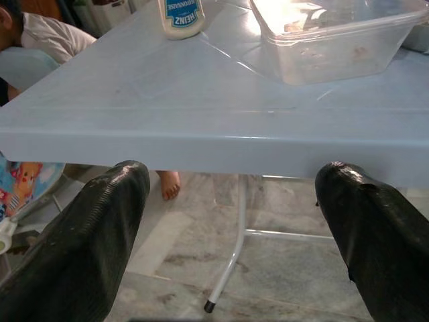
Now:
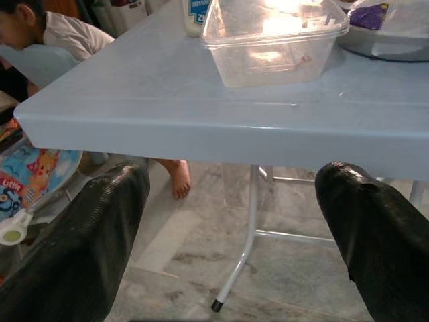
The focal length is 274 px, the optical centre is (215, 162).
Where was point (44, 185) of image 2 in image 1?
[29, 192]
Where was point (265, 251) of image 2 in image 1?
[256, 249]
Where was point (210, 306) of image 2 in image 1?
[202, 307]
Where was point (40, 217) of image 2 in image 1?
[26, 225]
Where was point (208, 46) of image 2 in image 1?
moved
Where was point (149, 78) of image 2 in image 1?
[126, 86]
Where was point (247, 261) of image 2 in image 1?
[238, 260]
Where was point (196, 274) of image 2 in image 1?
[188, 275]
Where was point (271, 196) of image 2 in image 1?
[260, 195]
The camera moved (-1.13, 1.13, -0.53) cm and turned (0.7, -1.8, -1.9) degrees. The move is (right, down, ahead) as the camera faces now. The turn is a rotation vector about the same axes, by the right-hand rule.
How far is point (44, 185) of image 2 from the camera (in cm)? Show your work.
Match in image 1: (29, 192)
Lens distortion: small
Corrected for the turn = (29, 192) rotated by (-0.7, 1.8, 1.9) degrees = (40, 189)
Disparity in x = 40 - 44 = -4 px, too small to triangulate
Estimated depth ~ 89.7 cm
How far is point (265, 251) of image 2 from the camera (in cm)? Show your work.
Match in image 1: (256, 249)
Lens distortion: small
Corrected for the turn = (256, 249) rotated by (-0.7, 1.8, 1.9) degrees = (262, 255)
Disparity in y = 255 - 251 = 4 px, too small to triangulate
Estimated depth ~ 90.6 cm
